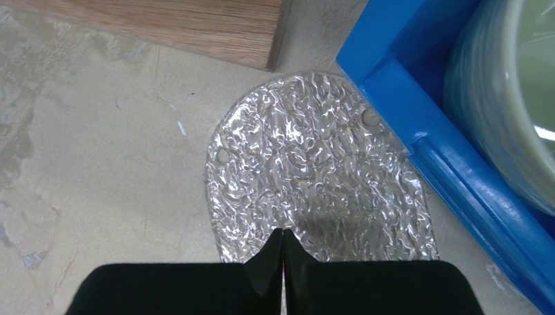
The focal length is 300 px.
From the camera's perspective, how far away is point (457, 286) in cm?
3.2

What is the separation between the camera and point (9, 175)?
225 mm

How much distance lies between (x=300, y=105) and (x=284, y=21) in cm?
4.4

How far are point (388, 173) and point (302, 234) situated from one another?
0.186 ft

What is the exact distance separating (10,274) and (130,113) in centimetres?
16.6

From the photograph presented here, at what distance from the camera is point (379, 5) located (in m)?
0.075

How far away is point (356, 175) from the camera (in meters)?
0.154

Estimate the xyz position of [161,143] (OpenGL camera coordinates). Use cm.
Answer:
(-7.1, 0.9, -18.6)

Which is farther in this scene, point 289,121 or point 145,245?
point 145,245

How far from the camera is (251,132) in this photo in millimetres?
169

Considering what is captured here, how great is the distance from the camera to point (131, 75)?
0.188m

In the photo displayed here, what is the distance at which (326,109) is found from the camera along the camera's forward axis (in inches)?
6.16

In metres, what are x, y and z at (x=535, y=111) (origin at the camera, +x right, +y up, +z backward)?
(0.111, 0.020, -0.124)

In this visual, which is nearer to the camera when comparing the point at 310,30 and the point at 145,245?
the point at 310,30

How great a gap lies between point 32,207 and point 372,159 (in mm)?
239

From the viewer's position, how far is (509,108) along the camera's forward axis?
0.200 ft

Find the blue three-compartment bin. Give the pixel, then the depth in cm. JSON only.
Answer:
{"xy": [432, 148], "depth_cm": 9.5}

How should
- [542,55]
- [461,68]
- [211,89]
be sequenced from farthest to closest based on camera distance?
[211,89] > [542,55] > [461,68]

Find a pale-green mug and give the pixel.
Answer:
(522, 92)
